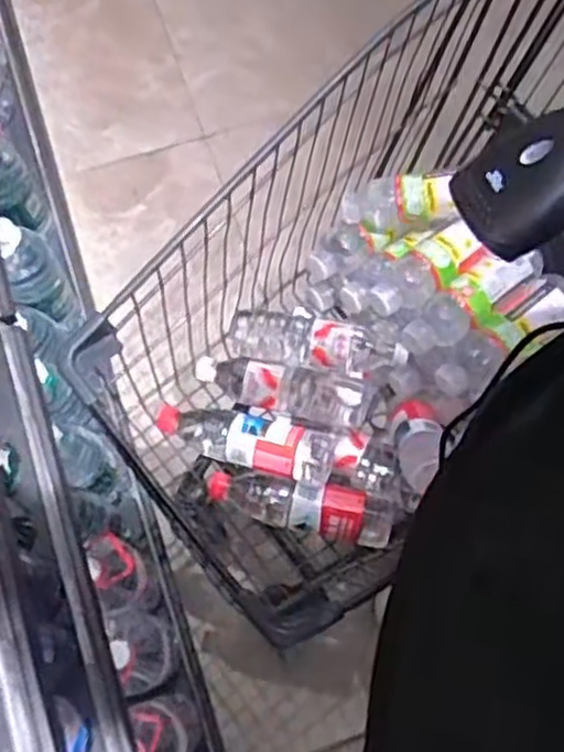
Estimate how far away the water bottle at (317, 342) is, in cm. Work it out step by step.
Opposite edges: (228, 327), (409, 359)
Physical size ≈ 23.4 cm
Apparent size = sqrt((409 - 228)^2 + (359 - 327)^2) = 184 px
Focal length ≈ 810 px
Depth = focal length * physical size / apparent size = 810 * 23.4 / 184 = 103.0 cm
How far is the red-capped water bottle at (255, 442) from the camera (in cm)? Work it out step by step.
Opposite edges: (156, 423), (332, 465)
Physical size ≈ 22.7 cm
Apparent size = sqrt((332 - 156)^2 + (465 - 423)^2) = 181 px
Depth = focal length * physical size / apparent size = 810 * 22.7 / 181 = 101.6 cm
